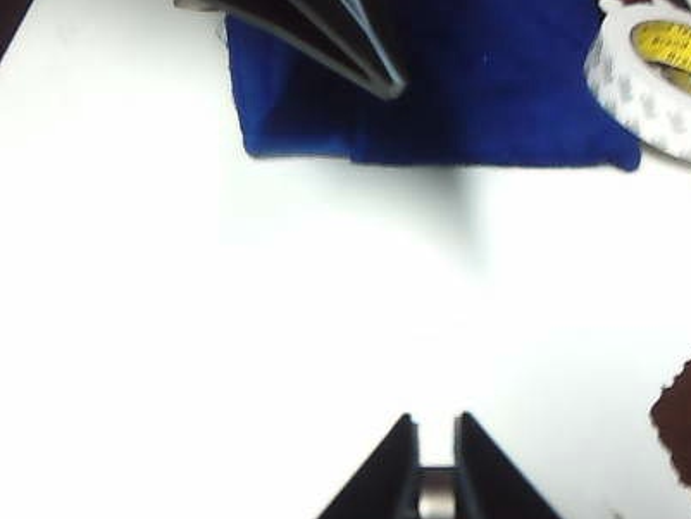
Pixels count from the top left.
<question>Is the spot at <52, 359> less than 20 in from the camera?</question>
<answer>yes</answer>
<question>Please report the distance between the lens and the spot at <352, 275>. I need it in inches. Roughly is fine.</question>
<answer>13</answer>
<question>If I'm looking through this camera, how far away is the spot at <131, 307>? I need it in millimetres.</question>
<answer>325</answer>
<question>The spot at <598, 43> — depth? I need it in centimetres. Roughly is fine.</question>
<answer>40</answer>
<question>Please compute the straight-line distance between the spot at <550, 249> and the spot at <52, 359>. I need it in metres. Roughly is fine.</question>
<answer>0.21</answer>
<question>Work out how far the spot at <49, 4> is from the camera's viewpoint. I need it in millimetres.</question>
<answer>477</answer>
